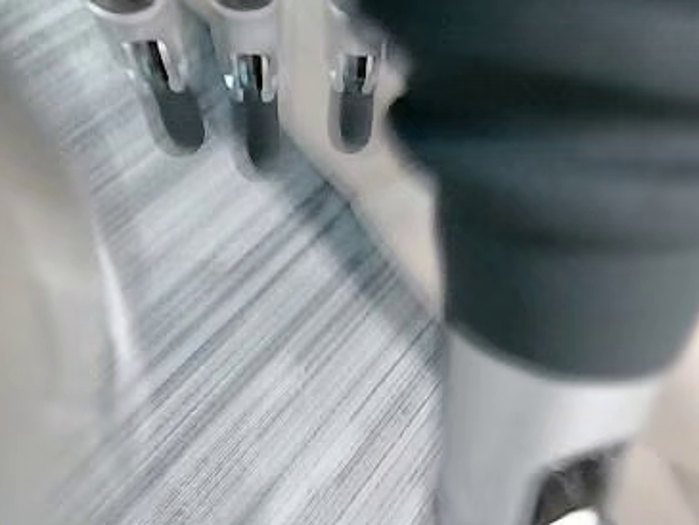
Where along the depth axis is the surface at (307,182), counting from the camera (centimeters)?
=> 65.6 centimeters.
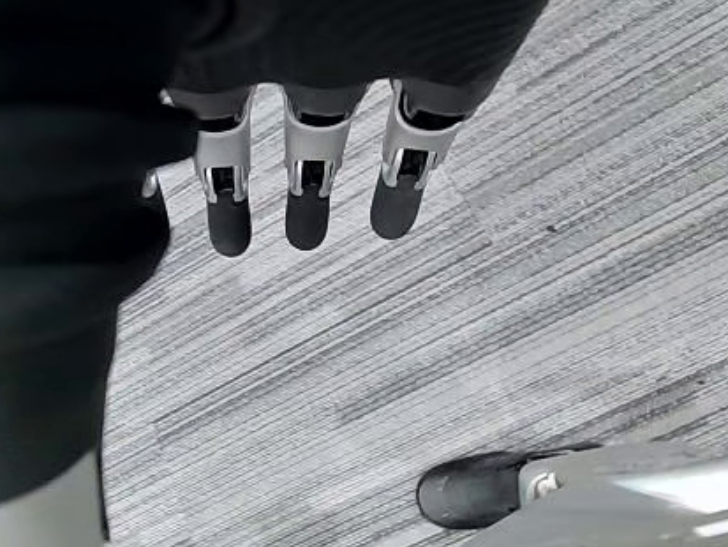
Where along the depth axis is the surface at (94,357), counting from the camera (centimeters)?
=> 5.9 centimeters.
